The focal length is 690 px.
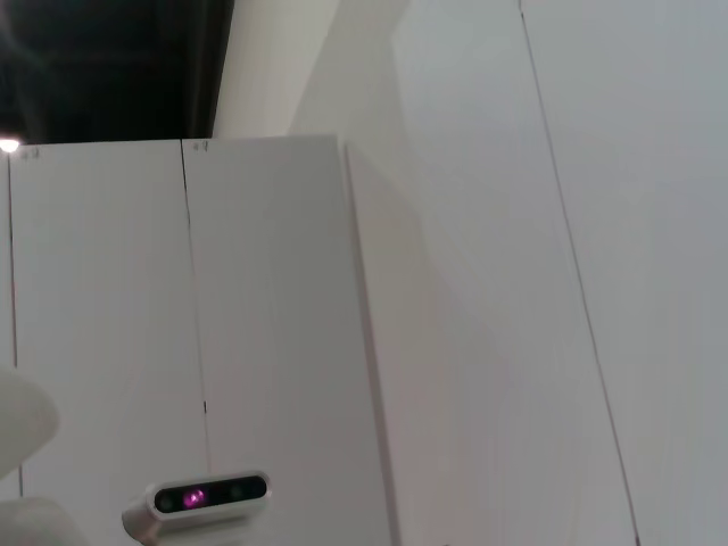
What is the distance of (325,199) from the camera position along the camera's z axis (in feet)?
5.059

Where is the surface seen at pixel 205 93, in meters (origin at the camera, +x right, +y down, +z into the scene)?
(-0.783, -0.858, 3.265)

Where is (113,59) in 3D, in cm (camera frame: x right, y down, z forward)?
(-141.1, -118.1, 379.8)

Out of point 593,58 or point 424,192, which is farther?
point 424,192

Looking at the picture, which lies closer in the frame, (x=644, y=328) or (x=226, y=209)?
(x=644, y=328)

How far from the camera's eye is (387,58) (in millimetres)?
1295

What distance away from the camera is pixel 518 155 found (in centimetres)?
90.4

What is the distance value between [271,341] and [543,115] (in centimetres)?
81.6

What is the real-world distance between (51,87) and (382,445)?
11.077 feet

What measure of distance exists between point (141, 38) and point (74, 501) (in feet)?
9.691

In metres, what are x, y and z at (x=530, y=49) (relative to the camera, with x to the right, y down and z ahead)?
(0.196, -0.280, 0.857)

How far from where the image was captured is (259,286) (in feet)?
4.851

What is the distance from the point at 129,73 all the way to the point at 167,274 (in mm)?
2852

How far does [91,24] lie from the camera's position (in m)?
3.568

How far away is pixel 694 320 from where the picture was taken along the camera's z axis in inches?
25.39

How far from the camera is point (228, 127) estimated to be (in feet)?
9.928

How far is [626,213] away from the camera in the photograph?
721 mm

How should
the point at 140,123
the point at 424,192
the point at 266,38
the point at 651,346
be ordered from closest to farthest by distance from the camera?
the point at 651,346, the point at 424,192, the point at 266,38, the point at 140,123

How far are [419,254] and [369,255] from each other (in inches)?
10.15

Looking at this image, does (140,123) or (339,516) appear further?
(140,123)

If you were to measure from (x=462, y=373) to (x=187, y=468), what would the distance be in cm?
62.3

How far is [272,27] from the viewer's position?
6.992 feet

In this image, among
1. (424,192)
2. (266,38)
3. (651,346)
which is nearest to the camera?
(651,346)
